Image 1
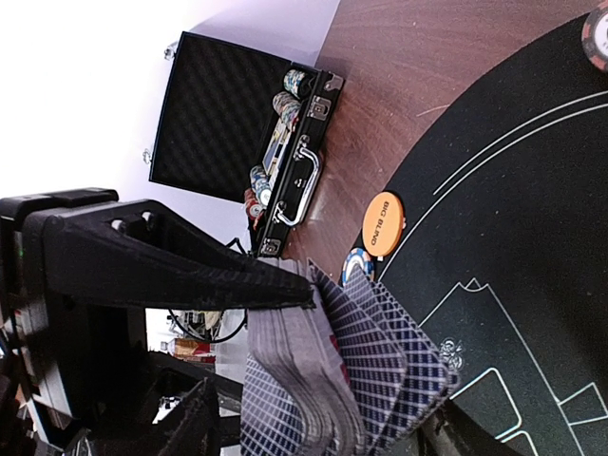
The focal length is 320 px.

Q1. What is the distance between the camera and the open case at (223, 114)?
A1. about 56.2 centimetres

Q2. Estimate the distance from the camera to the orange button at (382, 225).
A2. about 23.5 centimetres

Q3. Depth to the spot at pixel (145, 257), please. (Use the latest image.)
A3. about 7.4 centimetres

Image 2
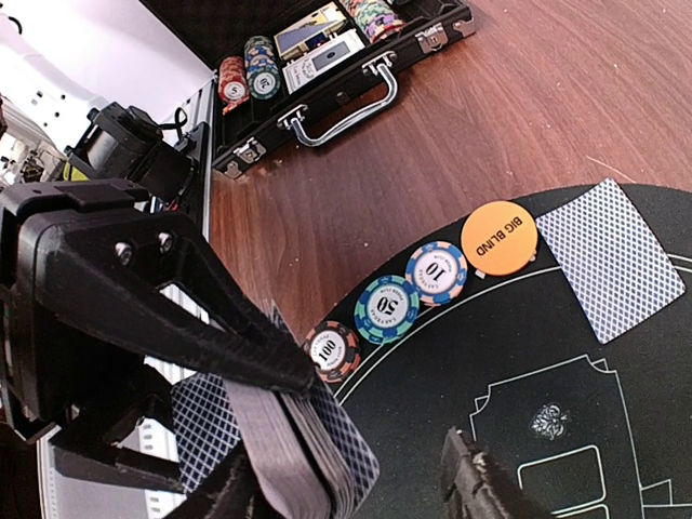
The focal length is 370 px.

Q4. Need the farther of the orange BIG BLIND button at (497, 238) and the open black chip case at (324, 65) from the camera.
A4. the open black chip case

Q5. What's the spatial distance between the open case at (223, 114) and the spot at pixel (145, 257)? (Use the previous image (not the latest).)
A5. about 54.6 centimetres

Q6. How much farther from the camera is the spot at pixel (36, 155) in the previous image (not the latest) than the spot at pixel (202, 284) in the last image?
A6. 41.3 centimetres

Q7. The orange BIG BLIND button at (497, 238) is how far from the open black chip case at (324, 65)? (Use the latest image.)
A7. about 24.4 centimetres

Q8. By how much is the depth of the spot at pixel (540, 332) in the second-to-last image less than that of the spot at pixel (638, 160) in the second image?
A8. 7.7 centimetres

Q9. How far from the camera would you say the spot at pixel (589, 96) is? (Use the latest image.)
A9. about 21.6 centimetres

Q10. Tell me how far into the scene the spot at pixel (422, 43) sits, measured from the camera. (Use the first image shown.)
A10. about 22.6 centimetres

